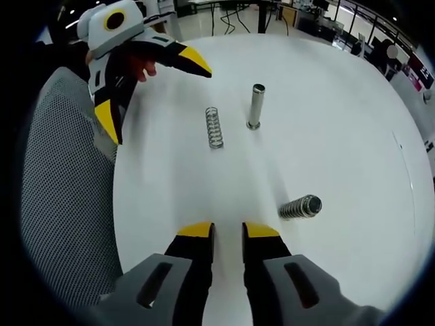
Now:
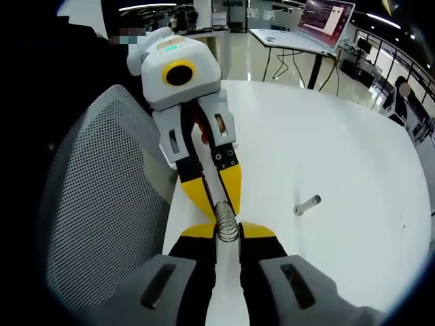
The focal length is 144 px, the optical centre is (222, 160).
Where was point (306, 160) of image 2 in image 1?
[255, 81]
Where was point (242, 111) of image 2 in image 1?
hidden
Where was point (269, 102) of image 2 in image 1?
[210, 50]
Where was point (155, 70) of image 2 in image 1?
moved
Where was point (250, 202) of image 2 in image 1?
[196, 129]
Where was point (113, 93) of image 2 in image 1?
[60, 77]
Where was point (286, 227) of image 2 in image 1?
[247, 146]
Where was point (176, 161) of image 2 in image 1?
[99, 95]
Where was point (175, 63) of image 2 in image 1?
moved
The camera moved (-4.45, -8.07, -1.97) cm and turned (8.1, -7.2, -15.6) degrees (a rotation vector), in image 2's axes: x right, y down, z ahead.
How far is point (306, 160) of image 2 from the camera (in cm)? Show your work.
Same point in image 1: (255, 81)
Lens distortion: too large to triangulate
Depth ≈ 23.9 cm
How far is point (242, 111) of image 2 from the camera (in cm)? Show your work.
Same point in image 1: hidden, so can't triangulate
Depth ≈ 32.2 cm
